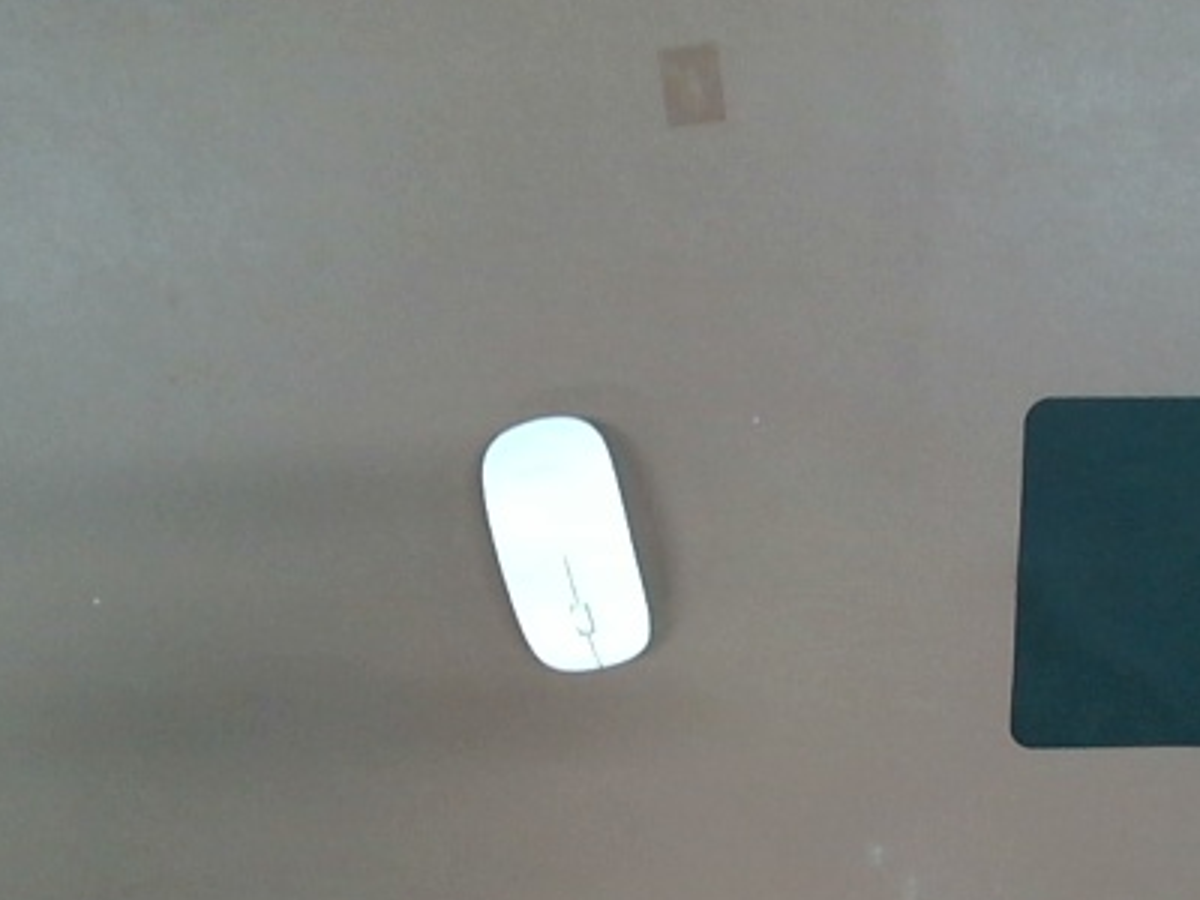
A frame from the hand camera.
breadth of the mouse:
5.7 cm.
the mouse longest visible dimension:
11.2 cm.
